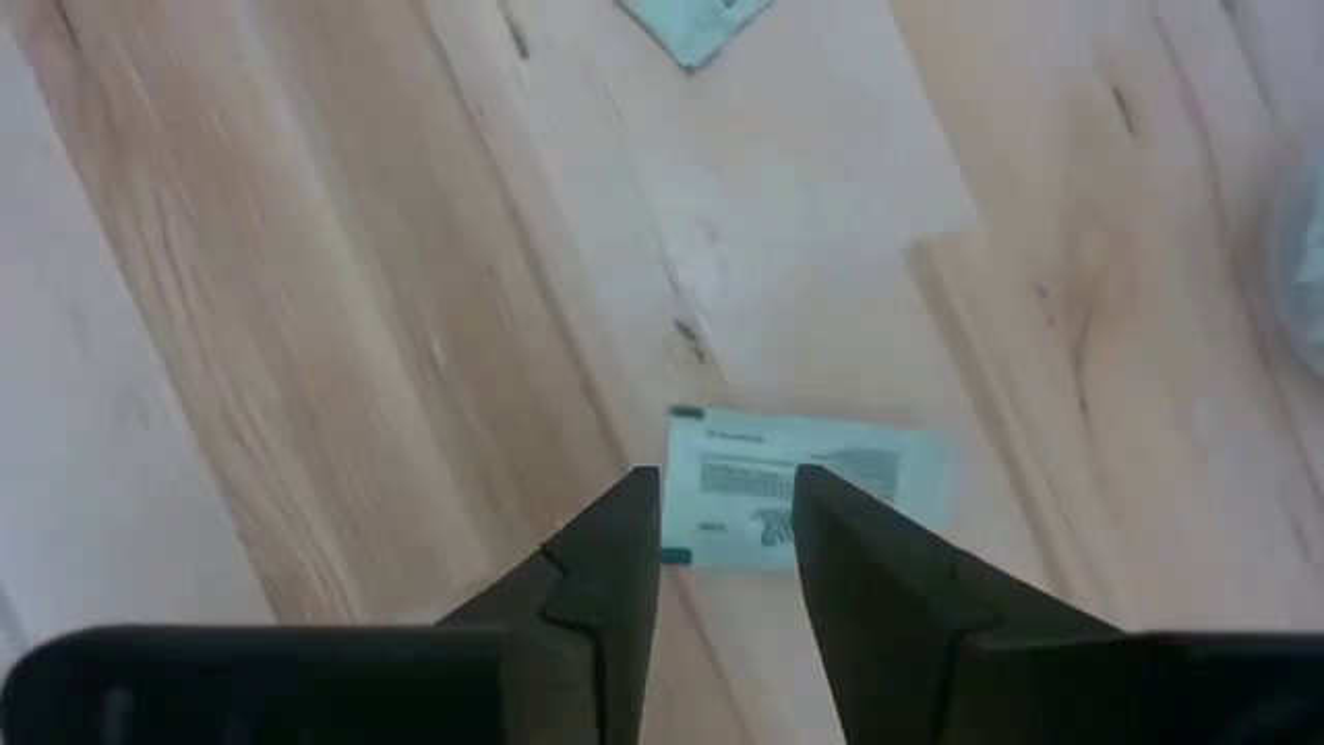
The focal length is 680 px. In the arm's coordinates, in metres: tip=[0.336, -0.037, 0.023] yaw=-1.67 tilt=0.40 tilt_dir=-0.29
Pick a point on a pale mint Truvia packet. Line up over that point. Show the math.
Pale mint Truvia packet: pixel (737, 454)
Going straight down, the gripper lands at: (701, 466)
Error right in the image ≈ 0.008 m
Error up in the image ≈ 0.002 m
Image right, in the arm's axes = (cos(yaw), sin(yaw)) = (cos(-1.67), sin(-1.67)) = (-0.099, -0.995)
Image up, in the arm's axes = (-sin(yaw), cos(yaw)) = (0.995, -0.099)
Move = error right × image right + error up × image up = 0.008 × (-0.099, -0.995) + 0.002 × (0.995, -0.099) = (0.001, -0.008) m
Goal = tip + move = (0.336, -0.037) + (0.001, -0.008) = (0.337, -0.045) m
Distance to move = √(0.001² + (-0.008)²) = 0.008 m
Lined up before the move (within 0.02 m)? 0.008 < 0.02, so yes
